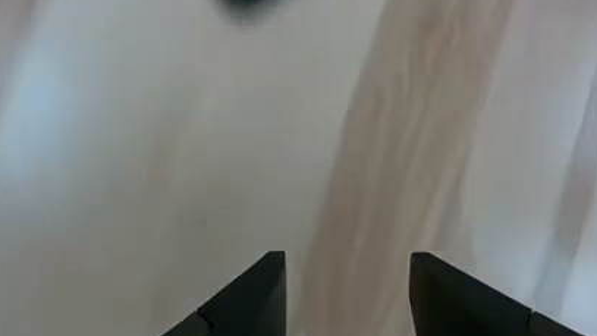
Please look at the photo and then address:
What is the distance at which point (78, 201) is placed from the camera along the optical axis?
0.127 m

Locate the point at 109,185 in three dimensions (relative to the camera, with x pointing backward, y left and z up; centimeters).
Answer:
(-13.0, 5.1, -0.5)

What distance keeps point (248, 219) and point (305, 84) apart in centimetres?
4.5

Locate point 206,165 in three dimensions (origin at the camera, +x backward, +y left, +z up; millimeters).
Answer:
(-138, 27, 1)

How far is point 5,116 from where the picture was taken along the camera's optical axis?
0.123 metres

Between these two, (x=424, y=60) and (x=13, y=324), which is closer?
(x=13, y=324)

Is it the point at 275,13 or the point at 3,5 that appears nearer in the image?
the point at 3,5

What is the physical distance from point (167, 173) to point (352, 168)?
0.057 metres

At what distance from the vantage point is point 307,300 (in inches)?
5.74

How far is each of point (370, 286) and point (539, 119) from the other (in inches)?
3.59

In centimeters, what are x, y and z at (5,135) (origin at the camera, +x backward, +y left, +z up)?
(-12.3, 7.5, 0.8)

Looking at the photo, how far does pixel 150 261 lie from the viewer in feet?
0.432

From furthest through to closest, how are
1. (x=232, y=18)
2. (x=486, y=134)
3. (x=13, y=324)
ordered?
(x=486, y=134) > (x=232, y=18) > (x=13, y=324)

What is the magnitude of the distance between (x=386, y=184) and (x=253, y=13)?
0.068 meters

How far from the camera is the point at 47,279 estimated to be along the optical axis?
12.4cm

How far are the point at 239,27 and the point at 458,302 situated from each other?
0.102m

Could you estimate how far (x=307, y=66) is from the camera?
0.490 ft

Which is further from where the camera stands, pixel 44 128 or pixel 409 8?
pixel 409 8

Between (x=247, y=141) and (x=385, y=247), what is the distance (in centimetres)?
5.6

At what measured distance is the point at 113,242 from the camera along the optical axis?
12.9 centimetres

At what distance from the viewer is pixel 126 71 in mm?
133

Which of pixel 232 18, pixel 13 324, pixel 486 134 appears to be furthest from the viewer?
pixel 486 134

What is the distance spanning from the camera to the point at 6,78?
0.124 meters
